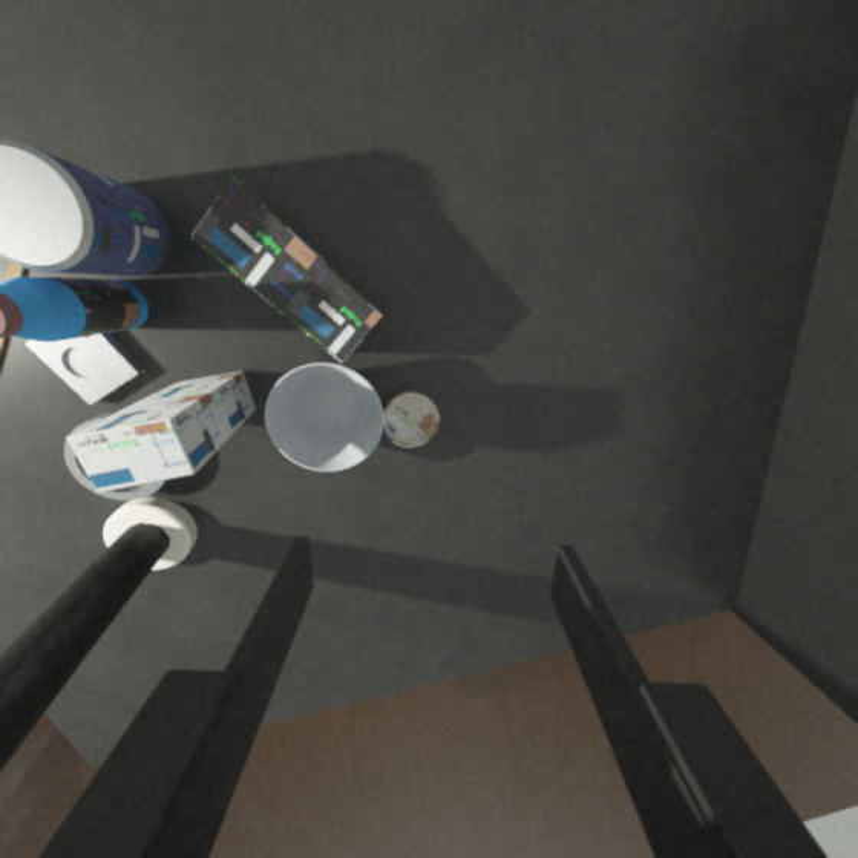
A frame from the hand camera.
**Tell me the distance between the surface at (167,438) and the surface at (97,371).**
19.1 centimetres.

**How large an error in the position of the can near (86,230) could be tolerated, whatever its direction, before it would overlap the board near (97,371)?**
4.7 centimetres.

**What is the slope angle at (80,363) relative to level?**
0°.

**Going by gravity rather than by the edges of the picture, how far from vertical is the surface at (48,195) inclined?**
90°.

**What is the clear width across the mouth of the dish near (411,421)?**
6.1 centimetres.

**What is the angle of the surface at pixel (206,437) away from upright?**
0°.

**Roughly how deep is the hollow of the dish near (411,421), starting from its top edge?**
1.6 centimetres.

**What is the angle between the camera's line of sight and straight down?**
23°.

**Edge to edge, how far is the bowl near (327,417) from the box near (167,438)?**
2.5 centimetres.

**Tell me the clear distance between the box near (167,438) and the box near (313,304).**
8.8 centimetres.

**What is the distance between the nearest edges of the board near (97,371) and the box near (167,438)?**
3.1 centimetres.

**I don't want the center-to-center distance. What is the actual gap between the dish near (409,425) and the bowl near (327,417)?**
1.4 centimetres.

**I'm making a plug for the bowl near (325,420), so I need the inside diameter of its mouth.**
11.1 centimetres.

